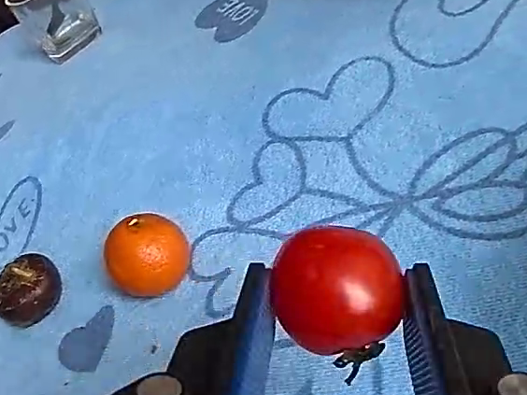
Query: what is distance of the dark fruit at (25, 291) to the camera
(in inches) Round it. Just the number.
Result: 10
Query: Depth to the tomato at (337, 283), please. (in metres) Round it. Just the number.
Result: 0.11
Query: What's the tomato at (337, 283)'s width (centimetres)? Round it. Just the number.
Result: 3
